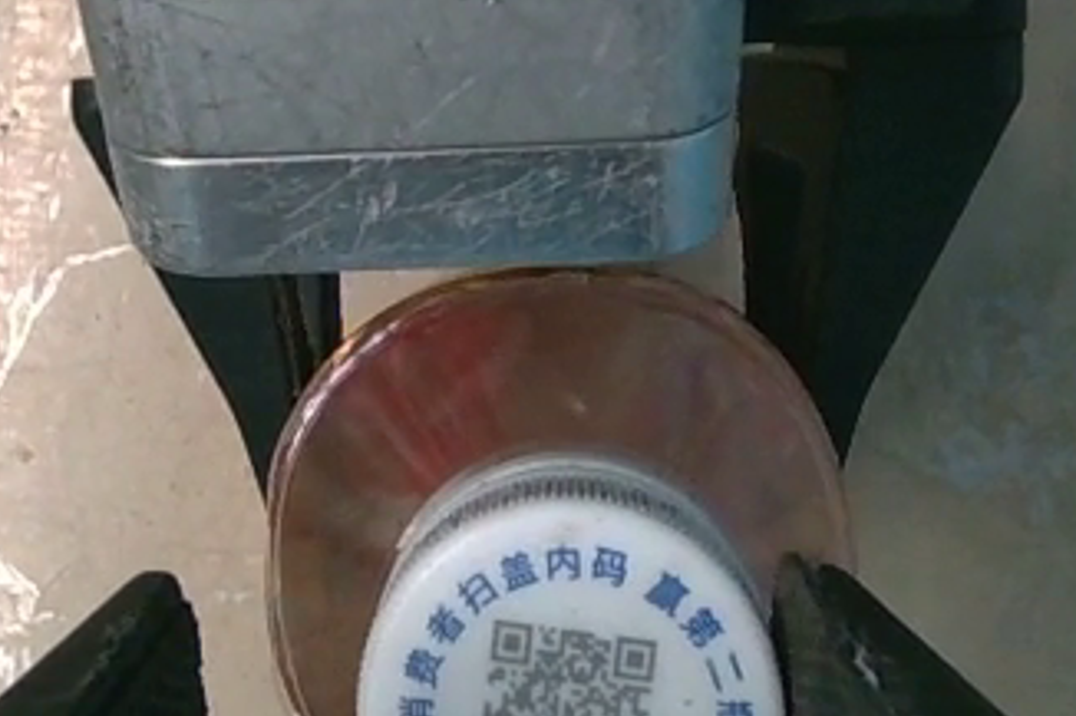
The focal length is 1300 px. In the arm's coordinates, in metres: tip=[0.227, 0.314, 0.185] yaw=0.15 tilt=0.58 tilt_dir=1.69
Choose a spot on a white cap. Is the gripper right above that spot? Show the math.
White cap: at (572, 714)
Going straight down, the gripper lands at: (486, 634)
Offset right in the image ≈ 0.005 m
Offset up in the image ≈ -0.004 m
Image right, in the arm's axes = (cos(yaw), sin(yaw)) = (cos(0.15), sin(0.15)) = (0.989, 0.149)
Image up, in the arm's axes = (-sin(yaw), cos(yaw)) = (-0.149, 0.989)
Move = offset right × image right + offset up × image up = 0.005 × (0.989, 0.149) + (-0.004) × (-0.149, 0.989) = (0.006, -0.003) m
Goal = tip + move = (0.227, 0.314) + (0.006, -0.003) = (0.233, 0.311) m
Distance to move = √(0.006² + (-0.003)²) = 0.007 m
Lined up (within 0.02 m)? 0.007 < 0.02, so yes
